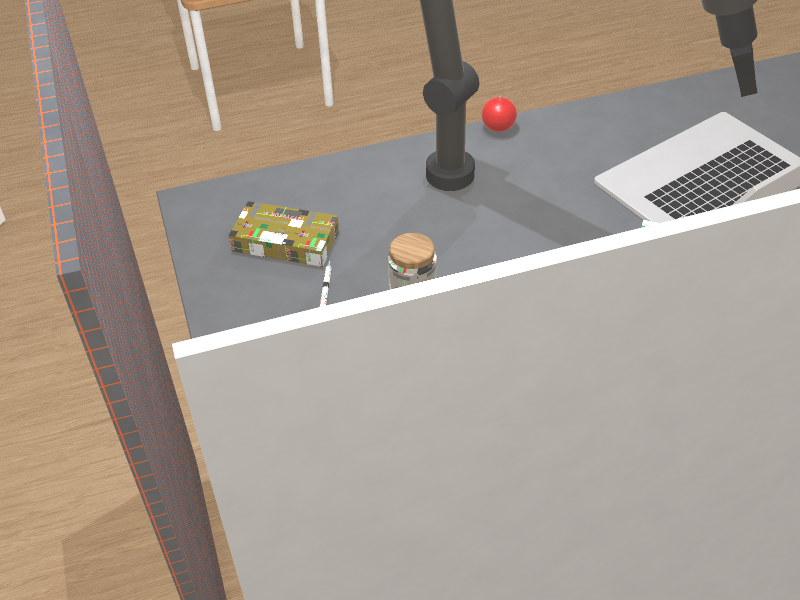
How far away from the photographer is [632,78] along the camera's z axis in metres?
3.39

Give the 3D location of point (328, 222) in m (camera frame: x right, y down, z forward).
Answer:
(-0.117, -0.127, 1.645)

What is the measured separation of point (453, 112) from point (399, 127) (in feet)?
5.37

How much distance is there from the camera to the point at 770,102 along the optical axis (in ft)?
6.25

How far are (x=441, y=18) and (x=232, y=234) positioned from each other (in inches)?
18.80

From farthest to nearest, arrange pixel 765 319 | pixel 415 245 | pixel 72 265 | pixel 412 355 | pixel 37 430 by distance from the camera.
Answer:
pixel 37 430 > pixel 415 245 > pixel 765 319 > pixel 412 355 > pixel 72 265

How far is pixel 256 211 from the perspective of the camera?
5.475ft

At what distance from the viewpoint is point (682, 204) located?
1689mm

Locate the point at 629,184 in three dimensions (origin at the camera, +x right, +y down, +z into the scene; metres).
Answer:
(0.396, -0.200, 1.730)

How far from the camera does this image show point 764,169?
5.730ft

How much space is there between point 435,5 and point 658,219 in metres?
0.51

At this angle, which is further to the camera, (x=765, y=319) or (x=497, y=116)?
(x=497, y=116)

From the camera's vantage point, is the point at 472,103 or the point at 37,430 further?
the point at 472,103

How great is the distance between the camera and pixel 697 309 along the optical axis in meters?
1.13

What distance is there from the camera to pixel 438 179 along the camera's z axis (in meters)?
1.73

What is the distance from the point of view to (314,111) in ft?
10.86

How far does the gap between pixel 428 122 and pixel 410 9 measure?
715mm

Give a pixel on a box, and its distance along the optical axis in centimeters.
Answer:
[284, 233], 162.9 centimeters
